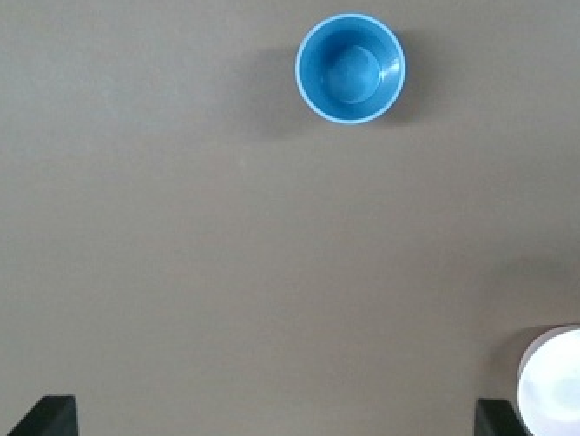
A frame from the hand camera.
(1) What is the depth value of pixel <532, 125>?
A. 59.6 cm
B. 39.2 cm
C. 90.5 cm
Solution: A. 59.6 cm
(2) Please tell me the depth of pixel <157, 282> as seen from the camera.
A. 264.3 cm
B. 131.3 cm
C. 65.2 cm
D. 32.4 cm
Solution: C. 65.2 cm
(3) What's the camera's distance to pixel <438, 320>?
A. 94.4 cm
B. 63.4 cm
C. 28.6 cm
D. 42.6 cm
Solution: B. 63.4 cm
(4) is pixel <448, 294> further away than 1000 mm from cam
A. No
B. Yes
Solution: A. No
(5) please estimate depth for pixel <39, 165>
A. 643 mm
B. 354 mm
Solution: A. 643 mm
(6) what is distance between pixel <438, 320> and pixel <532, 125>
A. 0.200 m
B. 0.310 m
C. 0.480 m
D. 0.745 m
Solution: A. 0.200 m
